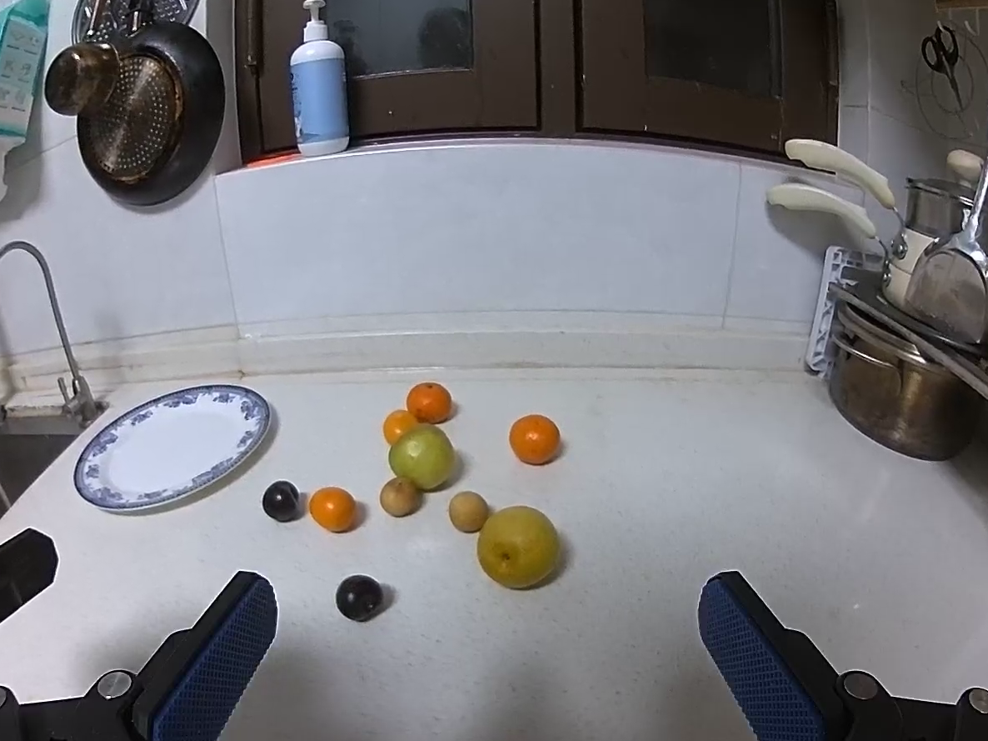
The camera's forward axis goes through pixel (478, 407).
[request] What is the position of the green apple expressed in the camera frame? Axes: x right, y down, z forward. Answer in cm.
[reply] (-4.7, 2.6, 36.8)
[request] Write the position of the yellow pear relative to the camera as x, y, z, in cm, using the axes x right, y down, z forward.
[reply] (1.6, 7.0, 28.5)
